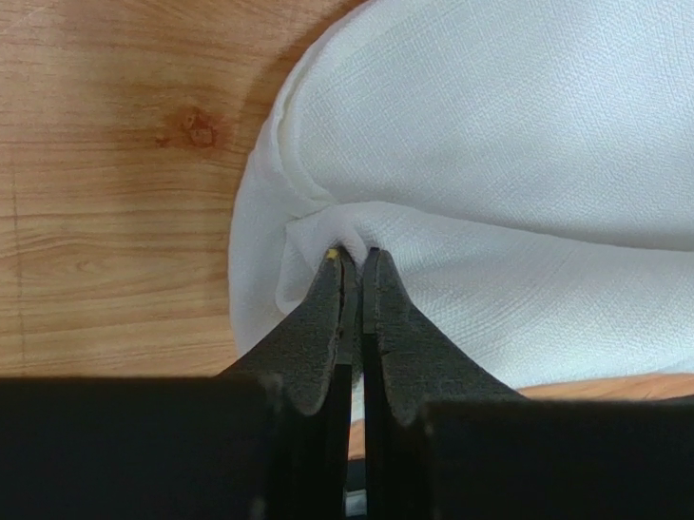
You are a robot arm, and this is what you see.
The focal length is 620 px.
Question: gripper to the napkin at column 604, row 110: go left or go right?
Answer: right

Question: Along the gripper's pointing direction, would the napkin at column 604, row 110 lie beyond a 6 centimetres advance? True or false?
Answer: false

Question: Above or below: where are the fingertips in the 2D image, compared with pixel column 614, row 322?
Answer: above

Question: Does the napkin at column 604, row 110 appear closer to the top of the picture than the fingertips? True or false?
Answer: true

